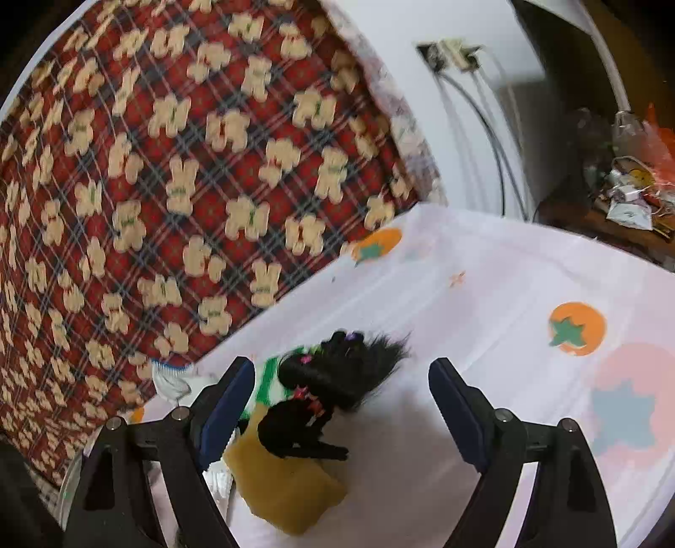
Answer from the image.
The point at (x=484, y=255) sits 0.24 m from the camera.
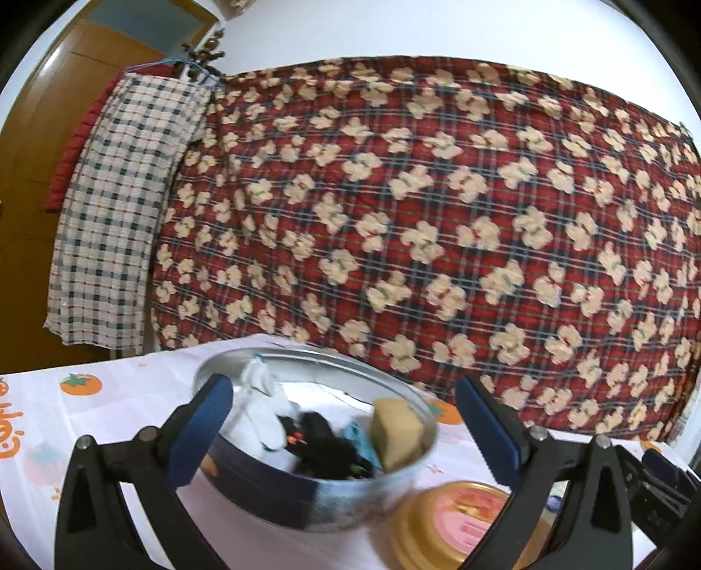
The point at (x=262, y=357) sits 0.37 m from the camera.
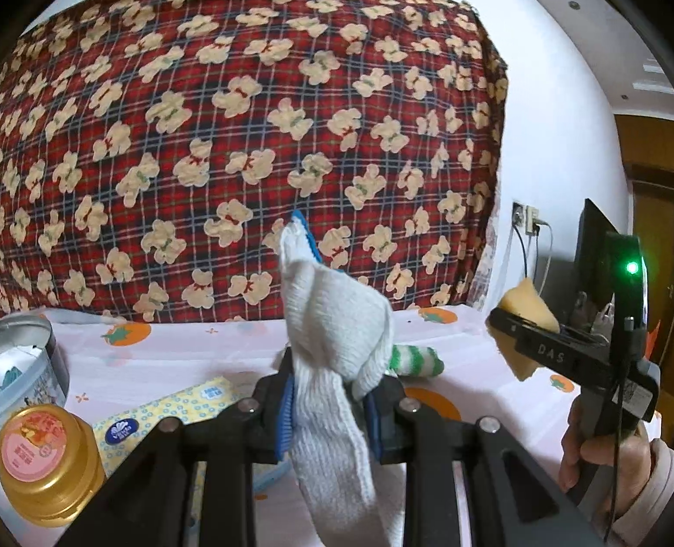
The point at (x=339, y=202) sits 0.45 m from the camera.
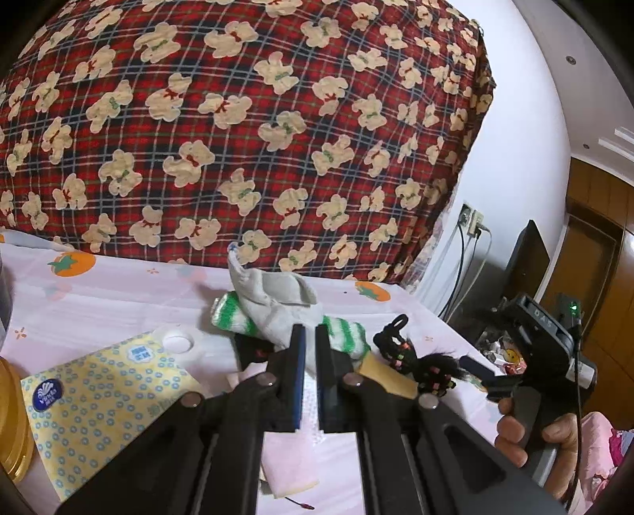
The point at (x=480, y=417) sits 0.23 m from the camera.
